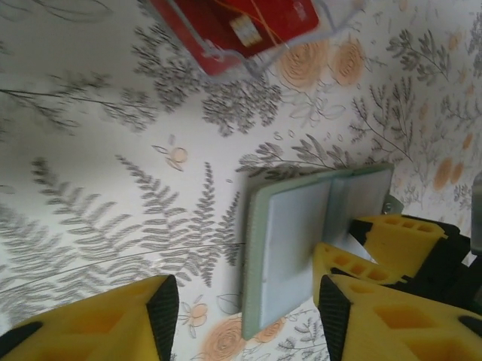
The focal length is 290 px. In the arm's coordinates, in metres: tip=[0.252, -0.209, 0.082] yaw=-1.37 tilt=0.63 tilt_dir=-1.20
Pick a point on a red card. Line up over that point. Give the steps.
Red card: at (226, 22)
Where the gripper would land: (167, 212)
Offset right in the picture ≈ 0.022 m
Offset up in the picture ≈ 0.082 m
Picture right, in the arm's axes = (cos(yaw), sin(yaw)) = (cos(-1.37), sin(-1.37)) = (0.199, -0.980)
Picture up, in the arm's axes = (-sin(yaw), cos(yaw)) = (0.980, 0.199)
Move = offset right * picture right + offset up * picture up = 0.022 * (0.199, -0.980) + 0.082 * (0.980, 0.199) = (0.085, -0.005) m
Goal = tip + move = (0.252, -0.209) + (0.085, -0.005) = (0.337, -0.214) m
Length of the move = sqrt(0.085^2 + (-0.005)^2) = 0.085 m
Lined up already (within 0.02 m)? 0.085 >= 0.02, so no
